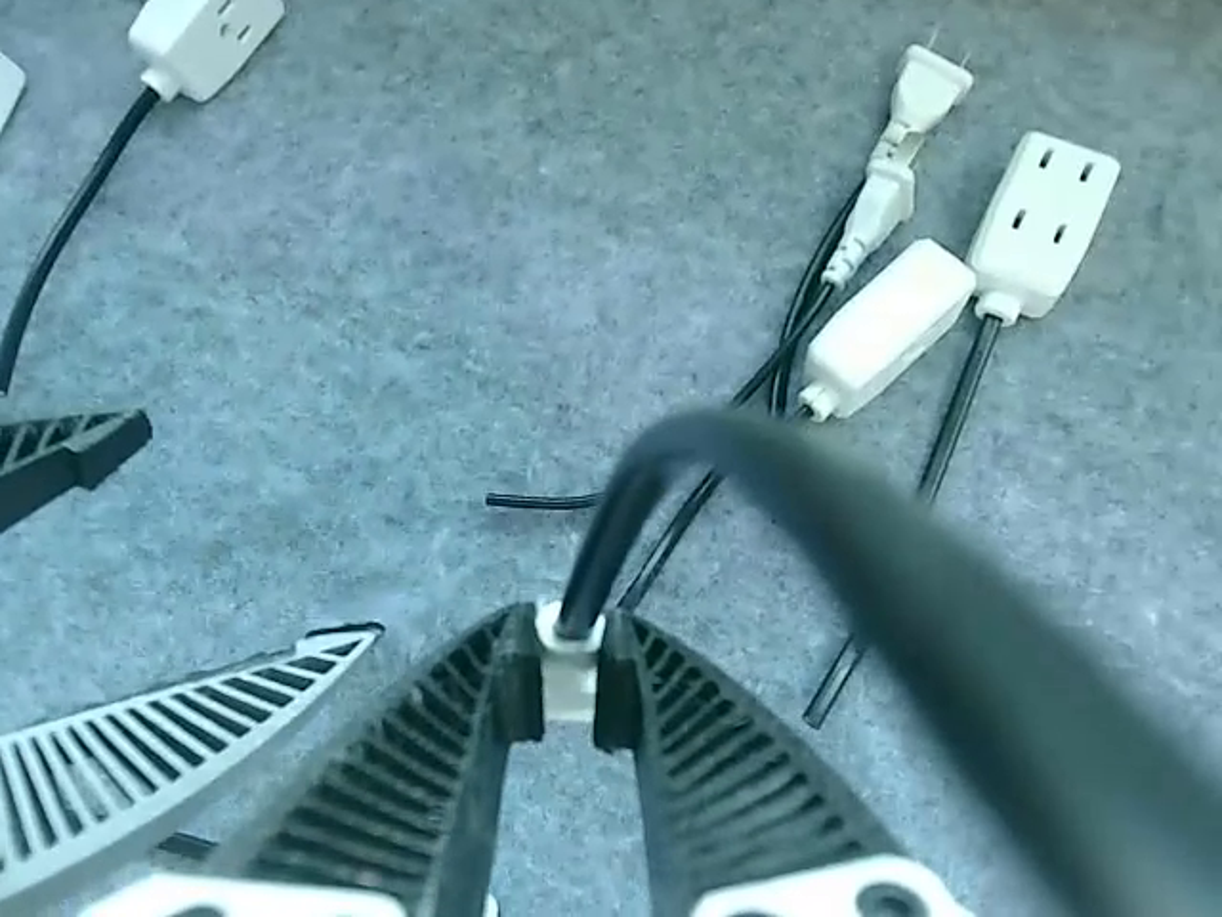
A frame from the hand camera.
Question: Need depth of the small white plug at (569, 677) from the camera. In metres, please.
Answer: 0.122 metres

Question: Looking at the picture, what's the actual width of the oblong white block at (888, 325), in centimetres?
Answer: 2.5 centimetres

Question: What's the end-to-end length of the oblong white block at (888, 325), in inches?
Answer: 2.3 inches

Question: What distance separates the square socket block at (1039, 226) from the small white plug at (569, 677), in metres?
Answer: 0.202 metres

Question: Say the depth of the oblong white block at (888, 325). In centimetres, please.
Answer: 23.4 centimetres

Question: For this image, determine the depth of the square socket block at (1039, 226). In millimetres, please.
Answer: 248 millimetres

